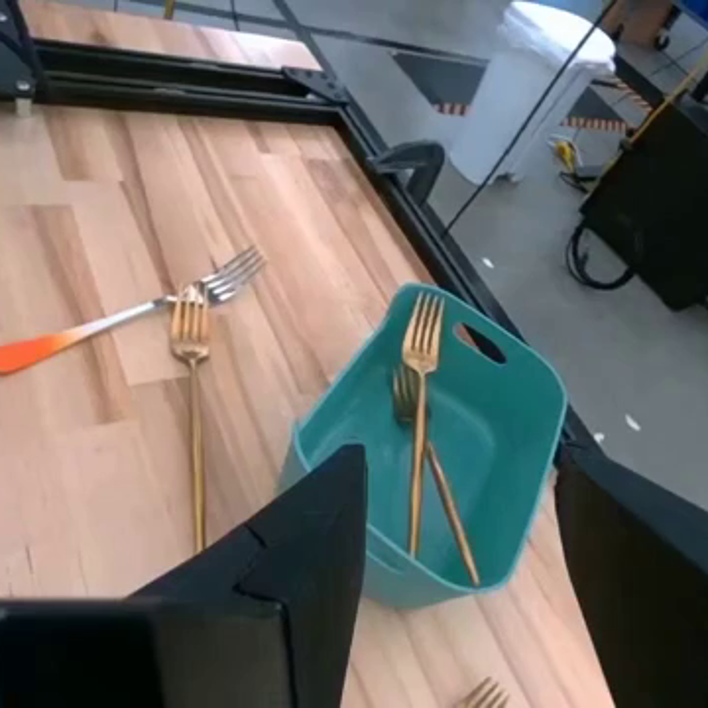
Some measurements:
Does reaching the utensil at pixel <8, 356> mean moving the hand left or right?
Confirmed: left.
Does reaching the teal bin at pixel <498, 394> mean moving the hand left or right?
Confirmed: right.
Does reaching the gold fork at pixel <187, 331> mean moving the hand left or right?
Confirmed: left.
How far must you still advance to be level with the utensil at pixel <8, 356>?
The utensil at pixel <8, 356>: 26.6 cm.
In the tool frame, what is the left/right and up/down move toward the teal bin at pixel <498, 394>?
In the tool frame, pointing the fingers straight at the teal bin at pixel <498, 394> calls for a shift of 5.8 cm to the right and 14.2 cm down.
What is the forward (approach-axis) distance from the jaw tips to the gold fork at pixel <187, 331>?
33.6 cm or so.
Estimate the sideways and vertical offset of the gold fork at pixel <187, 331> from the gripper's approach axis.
You'd move 16.8 cm to the left and 8.6 cm down.
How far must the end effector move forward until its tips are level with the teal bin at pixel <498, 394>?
Roughly 35.4 cm.
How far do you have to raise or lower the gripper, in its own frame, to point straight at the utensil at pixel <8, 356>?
The gripper's vertical error to the utensil at pixel <8, 356>, expressed in its own frame, is 7.9 cm down.
